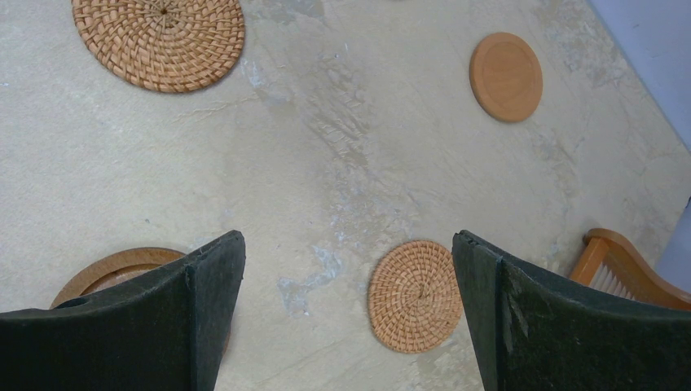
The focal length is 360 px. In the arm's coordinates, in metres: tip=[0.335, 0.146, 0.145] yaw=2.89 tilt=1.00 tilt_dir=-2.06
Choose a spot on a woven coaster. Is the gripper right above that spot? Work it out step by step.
Woven coaster: at (166, 42)
Where the gripper would land: (290, 231)
Gap right in the picture ≈ -0.091 m
Gap up in the picture ≈ 0.133 m
Picture right, in the arm's axes = (cos(yaw), sin(yaw)) = (cos(2.89), sin(2.89)) = (-0.969, 0.249)
Picture up, in the arm's axes = (-sin(yaw), cos(yaw)) = (-0.249, -0.969)
Move = gap right × picture right + gap up × picture up = -0.091 × (-0.969, 0.249) + 0.133 × (-0.249, -0.969) = (0.055, -0.152) m
Goal = tip + move = (0.335, 0.146) + (0.055, -0.152) = (0.390, -0.006) m
Distance to move = √(0.055² + (-0.152)²) = 0.162 m
Lined up (within 0.02 m)? 0.162 ≥ 0.02, so no
